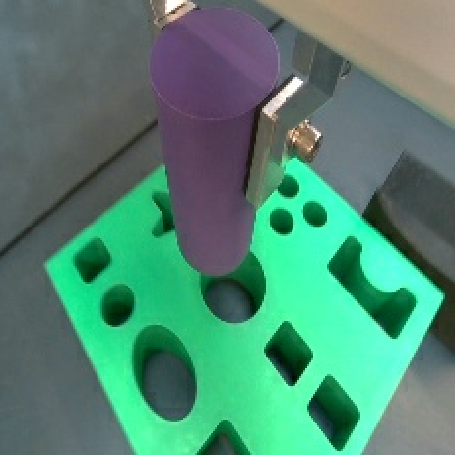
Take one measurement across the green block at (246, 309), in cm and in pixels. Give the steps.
True size ≈ 28.7 cm
Edges: (69, 317), (439, 302)
Size in the image = sqrt((439 - 69)^2 + (317 - 302)^2) = 370 px
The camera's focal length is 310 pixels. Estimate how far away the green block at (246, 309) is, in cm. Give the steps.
Distance = focal length * true size / size in the image = 310 * 28.7 / 370 = 24.0 cm
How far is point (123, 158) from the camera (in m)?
0.37
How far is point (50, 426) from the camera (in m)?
0.24
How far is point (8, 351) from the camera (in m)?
0.27
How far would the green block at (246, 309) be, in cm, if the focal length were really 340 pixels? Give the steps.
Distance = focal length * true size / size in the image = 340 * 28.7 / 370 = 26.4 cm
